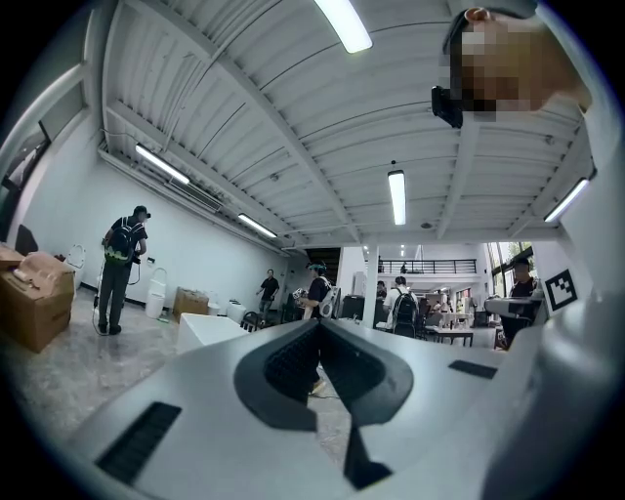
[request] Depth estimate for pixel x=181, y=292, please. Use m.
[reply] Roughly 2.37 metres.
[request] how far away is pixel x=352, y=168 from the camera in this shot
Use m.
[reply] Roughly 1.83 metres.
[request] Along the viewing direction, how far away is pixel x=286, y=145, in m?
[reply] Roughly 1.44 metres.
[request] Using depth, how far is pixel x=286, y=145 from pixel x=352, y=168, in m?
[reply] Roughly 0.91 metres.
